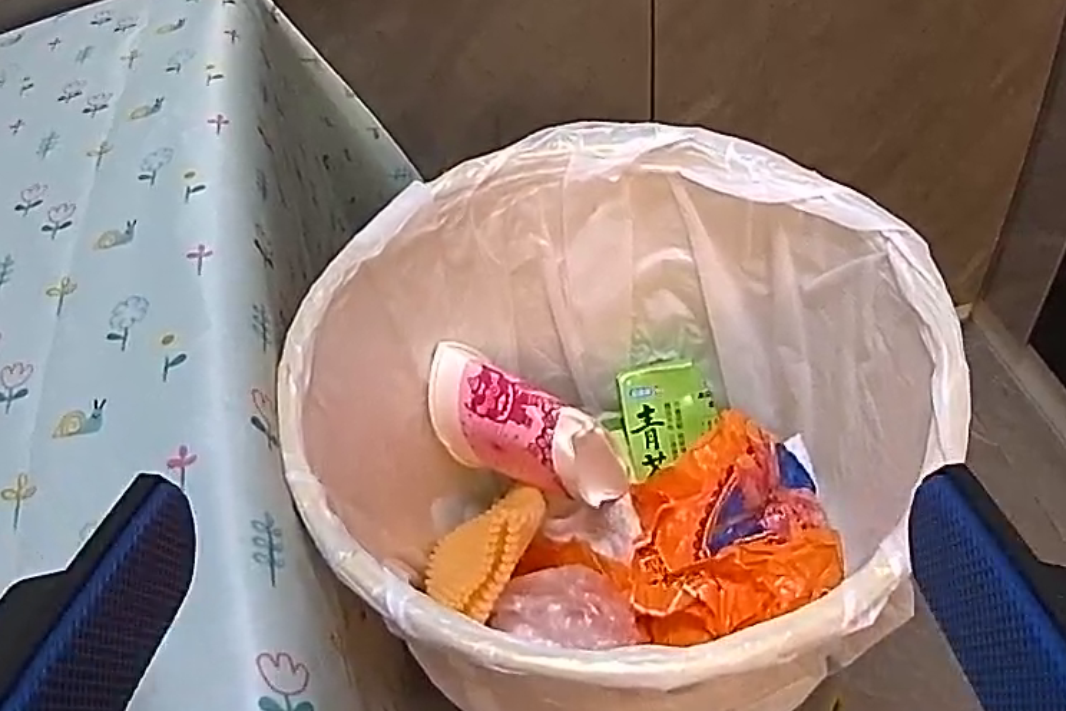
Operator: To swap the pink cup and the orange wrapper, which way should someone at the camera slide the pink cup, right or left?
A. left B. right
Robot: B
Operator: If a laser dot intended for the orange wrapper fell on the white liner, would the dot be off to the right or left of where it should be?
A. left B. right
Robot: B
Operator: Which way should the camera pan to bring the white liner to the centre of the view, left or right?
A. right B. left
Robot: A
